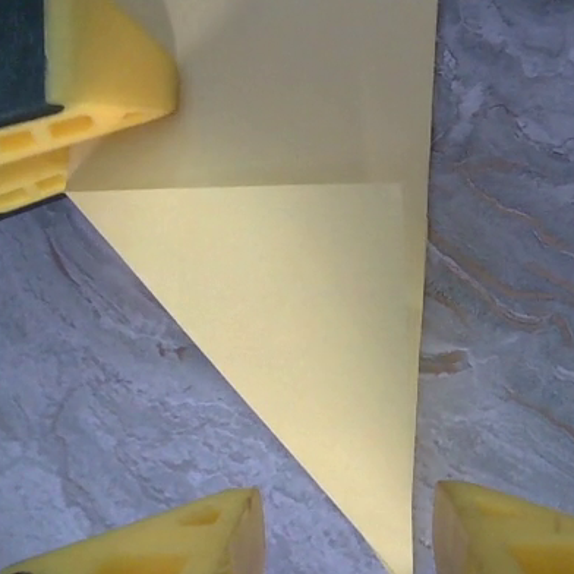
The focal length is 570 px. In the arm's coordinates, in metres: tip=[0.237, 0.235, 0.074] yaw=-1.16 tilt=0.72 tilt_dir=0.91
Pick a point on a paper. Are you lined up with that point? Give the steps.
Paper: pixel (299, 237)
Going straight down, the gripper lands at: (437, 471)
Gap right in the picture ≈ -0.034 m
Gap up in the picture ≈ 0.063 m
Picture right, in the arm's axes = (cos(yaw), sin(yaw)) = (cos(-1.16), sin(-1.16)) = (0.399, -0.917)
Picture up, in the arm's axes = (-sin(yaw), cos(yaw)) = (0.917, 0.399)
Move = gap right * picture right + gap up * picture up = -0.034 * (0.399, -0.917) + 0.063 * (0.917, 0.399) = (0.044, 0.056) m
Target = tip + move = (0.237, 0.235) + (0.044, 0.056) = (0.281, 0.291) m
Distance to move = sqrt(0.044^2 + 0.056^2) = 0.071 m
Lined up (within 0.02 m)? 0.071 >= 0.02, so no
